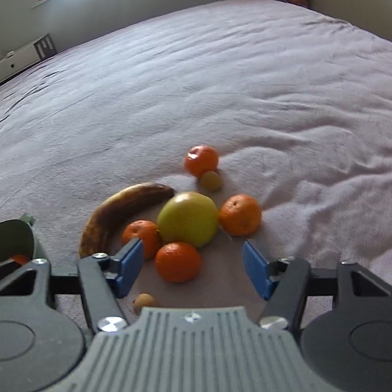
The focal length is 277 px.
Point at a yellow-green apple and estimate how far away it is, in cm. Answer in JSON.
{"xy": [189, 219], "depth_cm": 28.8}
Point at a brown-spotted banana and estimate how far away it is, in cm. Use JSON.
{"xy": [120, 211], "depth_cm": 35.0}
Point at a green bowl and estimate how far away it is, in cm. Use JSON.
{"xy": [10, 237], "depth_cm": 32.3}
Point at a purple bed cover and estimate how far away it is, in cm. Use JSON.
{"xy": [271, 97], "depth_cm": 48.5}
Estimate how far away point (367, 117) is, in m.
0.39
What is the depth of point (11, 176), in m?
0.54
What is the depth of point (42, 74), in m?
1.17
